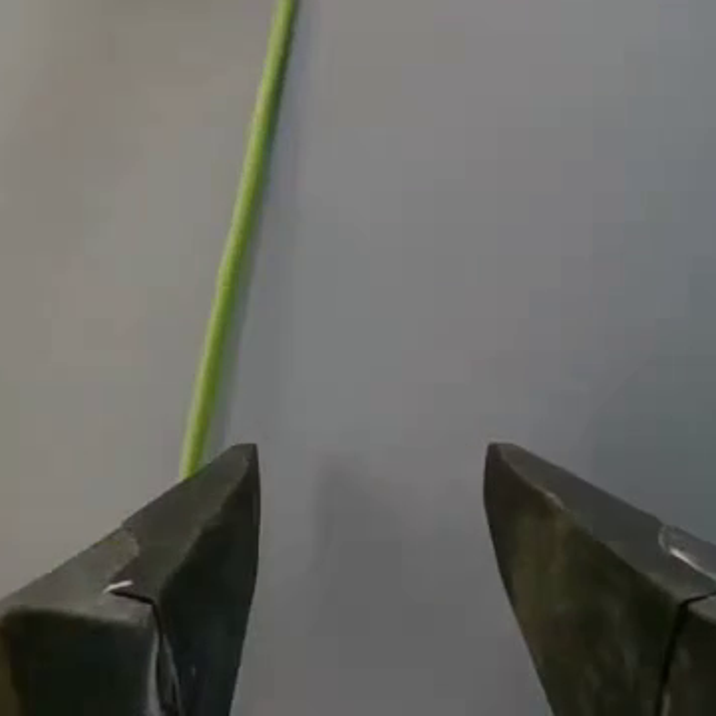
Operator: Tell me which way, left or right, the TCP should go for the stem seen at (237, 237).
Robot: Left
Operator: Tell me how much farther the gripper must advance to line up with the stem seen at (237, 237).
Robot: 5.8 centimetres
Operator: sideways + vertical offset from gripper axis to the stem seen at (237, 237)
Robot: Left: 2.8 centimetres / up: 3.1 centimetres
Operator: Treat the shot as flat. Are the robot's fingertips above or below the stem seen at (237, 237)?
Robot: Below
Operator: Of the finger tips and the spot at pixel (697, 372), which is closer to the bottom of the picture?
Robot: The finger tips
